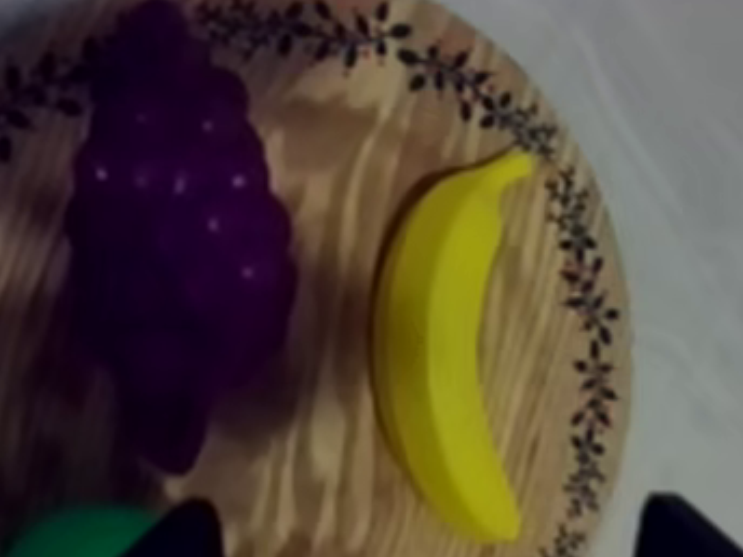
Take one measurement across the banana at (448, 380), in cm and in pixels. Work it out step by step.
Real span ≈ 12.4 cm
Endpoints: (443, 522), (456, 170)
Span in the image = √((456 − 443)² + (522 − 170)²) = 352 px
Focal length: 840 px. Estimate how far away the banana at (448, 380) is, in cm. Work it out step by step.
Distance = focal length × real span ÷ span in the image = 840 × 12.4 ÷ 352 = 29.6 cm
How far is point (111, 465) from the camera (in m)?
0.245
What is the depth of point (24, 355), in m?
0.222
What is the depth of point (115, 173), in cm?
19.6
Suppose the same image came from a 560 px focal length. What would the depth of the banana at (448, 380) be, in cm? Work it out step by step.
Distance = focal length × real span ÷ span in the image = 560 × 12.4 ÷ 352 = 19.7 cm
